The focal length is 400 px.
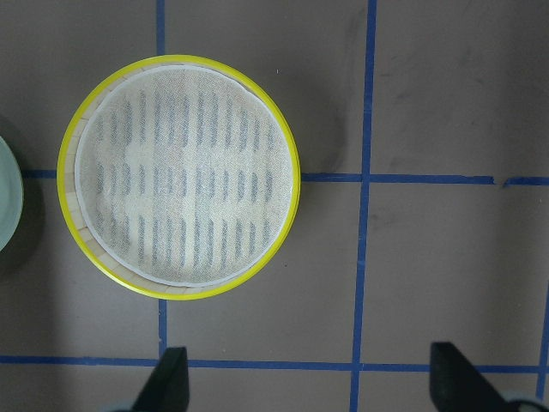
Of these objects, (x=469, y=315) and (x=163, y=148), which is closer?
(x=163, y=148)

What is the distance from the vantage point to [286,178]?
37.9 centimetres

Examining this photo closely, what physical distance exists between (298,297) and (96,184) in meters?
0.26

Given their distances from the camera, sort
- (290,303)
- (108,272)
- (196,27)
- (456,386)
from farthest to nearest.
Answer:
(290,303), (196,27), (108,272), (456,386)

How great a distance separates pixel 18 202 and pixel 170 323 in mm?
227

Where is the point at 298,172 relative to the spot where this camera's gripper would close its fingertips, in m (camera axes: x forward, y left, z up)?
(0.190, -0.005, 0.087)

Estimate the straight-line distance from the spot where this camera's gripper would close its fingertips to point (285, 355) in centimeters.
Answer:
36.3

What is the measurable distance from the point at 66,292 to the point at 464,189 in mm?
501

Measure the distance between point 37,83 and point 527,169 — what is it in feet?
1.93

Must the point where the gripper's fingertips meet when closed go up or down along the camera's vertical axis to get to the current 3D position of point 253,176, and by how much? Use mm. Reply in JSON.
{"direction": "up", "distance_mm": 86}

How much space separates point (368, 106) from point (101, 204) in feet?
1.01

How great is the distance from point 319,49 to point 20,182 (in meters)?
0.38

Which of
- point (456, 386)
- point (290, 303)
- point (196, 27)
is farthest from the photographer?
point (290, 303)

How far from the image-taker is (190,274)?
39.5cm

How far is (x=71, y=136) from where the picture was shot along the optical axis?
351 mm

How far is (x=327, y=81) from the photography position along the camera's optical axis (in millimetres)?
459

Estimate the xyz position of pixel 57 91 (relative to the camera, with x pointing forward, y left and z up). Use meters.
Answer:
(0.462, 0.261, 0.131)

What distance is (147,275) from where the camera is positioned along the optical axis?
0.39m

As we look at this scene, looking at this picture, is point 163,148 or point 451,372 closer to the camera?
point 451,372

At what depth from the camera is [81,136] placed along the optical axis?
36.3cm

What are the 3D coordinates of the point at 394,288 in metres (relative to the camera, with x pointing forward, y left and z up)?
(0.487, -0.141, -0.105)

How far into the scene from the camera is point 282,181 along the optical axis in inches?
14.96

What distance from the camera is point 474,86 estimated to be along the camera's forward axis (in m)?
0.46

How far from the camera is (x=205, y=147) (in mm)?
383

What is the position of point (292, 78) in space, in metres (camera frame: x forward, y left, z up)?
(0.459, -0.014, 0.144)

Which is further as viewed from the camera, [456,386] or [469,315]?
[469,315]

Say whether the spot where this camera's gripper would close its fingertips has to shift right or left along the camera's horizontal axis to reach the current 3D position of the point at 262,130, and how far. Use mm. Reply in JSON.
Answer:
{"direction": "left", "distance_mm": 27}
